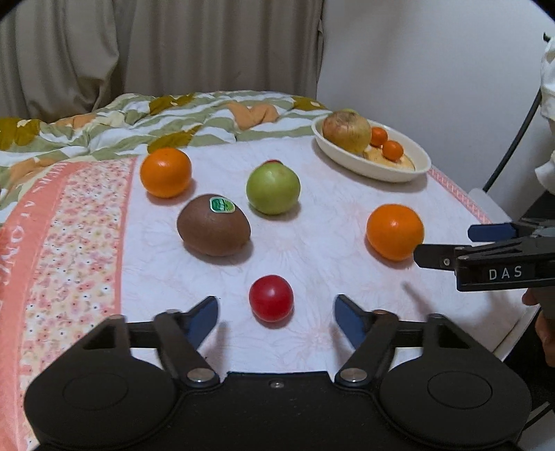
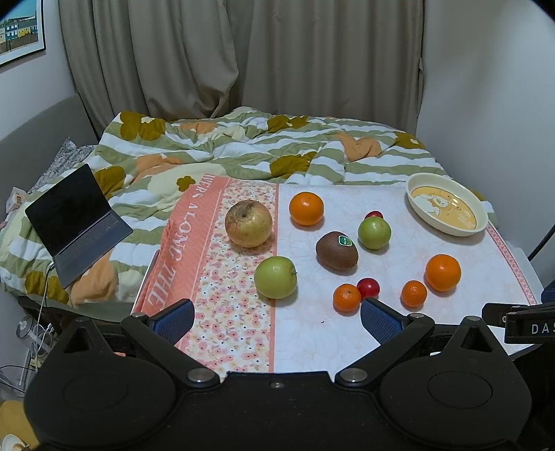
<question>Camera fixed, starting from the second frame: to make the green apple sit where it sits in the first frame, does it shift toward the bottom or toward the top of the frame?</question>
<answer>Toward the top.</answer>
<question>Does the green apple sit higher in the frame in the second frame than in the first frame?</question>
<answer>No.</answer>
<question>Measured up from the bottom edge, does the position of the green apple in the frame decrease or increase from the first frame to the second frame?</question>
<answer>Decrease.</answer>
